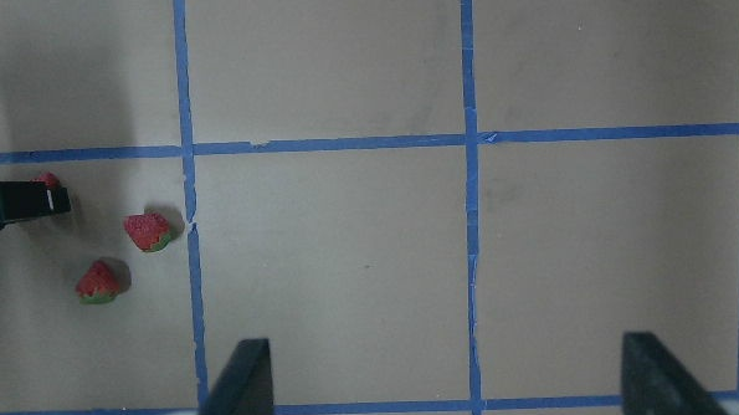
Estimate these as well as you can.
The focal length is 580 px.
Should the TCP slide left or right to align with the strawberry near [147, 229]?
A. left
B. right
A
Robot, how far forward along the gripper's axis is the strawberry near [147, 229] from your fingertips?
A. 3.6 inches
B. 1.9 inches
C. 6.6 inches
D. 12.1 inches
D
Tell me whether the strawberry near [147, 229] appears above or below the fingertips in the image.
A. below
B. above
B
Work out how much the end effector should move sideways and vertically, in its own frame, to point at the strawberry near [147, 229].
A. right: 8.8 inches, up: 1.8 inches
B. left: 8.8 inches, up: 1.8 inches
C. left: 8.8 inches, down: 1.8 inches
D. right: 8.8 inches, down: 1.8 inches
C
